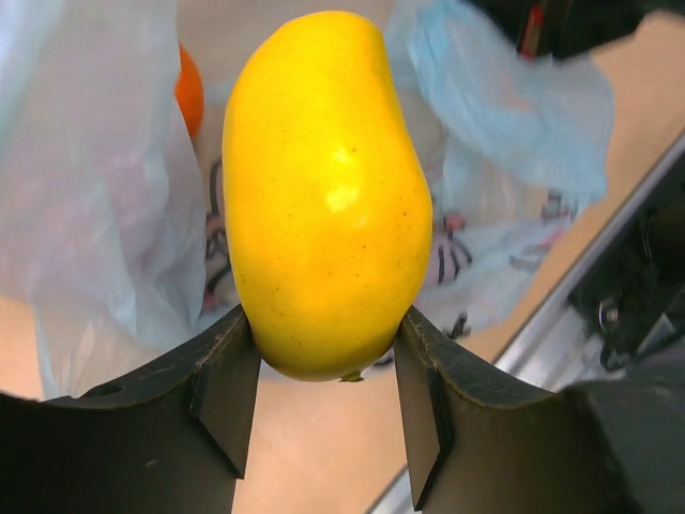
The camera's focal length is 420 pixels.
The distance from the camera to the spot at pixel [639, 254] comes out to 0.34 metres.
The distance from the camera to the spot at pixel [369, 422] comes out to 0.28 metres.
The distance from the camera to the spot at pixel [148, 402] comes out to 0.06 metres.
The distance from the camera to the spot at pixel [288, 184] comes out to 0.11 metres.
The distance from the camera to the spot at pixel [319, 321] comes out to 0.11 metres.
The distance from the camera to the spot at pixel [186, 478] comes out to 0.07 metres.
